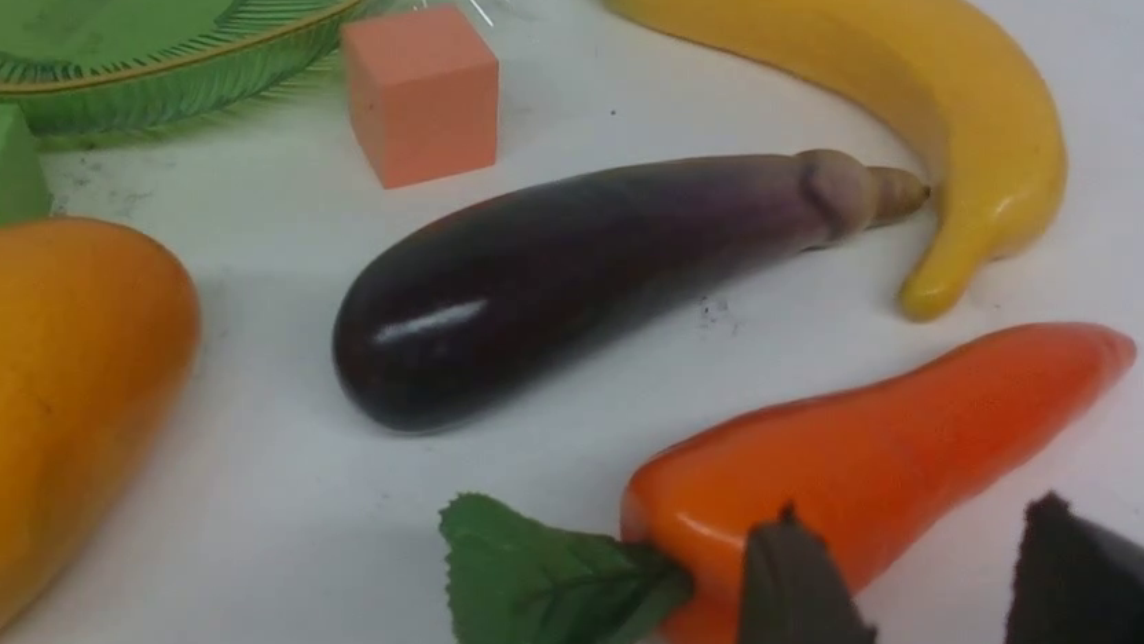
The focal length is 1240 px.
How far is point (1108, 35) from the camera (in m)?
0.404
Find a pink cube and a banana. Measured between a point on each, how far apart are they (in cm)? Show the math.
Pink cube: at (422, 63), depth: about 33.5 cm
Banana: at (800, 4), depth: about 36.8 cm
Offset in the image plane: about 11.3 cm
Depth offset = 36.8 - 33.5 = 3.3 cm
Total distance = sqrt(offset in the image plane^2 + depth offset^2) = sqrt(11.3^2 + 3.3^2) = 11.8 cm
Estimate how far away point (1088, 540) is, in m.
0.098
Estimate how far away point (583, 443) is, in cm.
28.6
